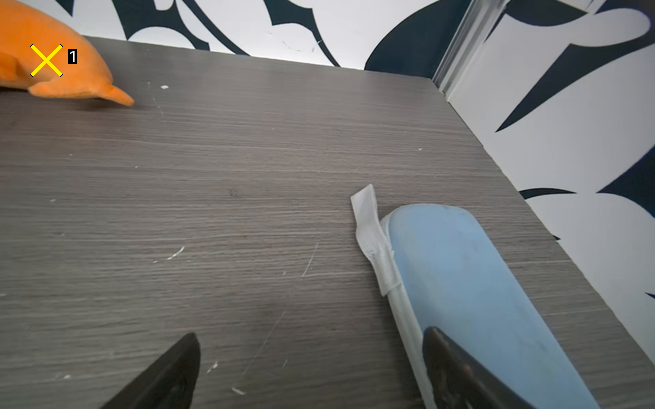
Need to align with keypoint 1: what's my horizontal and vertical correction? left 22.8 cm, up 10.5 cm
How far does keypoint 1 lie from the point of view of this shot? ~19.7 cm
